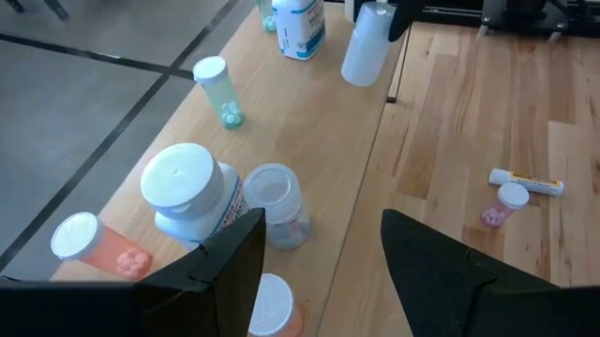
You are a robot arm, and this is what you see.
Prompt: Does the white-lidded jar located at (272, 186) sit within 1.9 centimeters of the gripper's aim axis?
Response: No

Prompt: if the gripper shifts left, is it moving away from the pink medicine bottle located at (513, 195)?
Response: Yes

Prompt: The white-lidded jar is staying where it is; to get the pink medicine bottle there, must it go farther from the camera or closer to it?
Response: closer

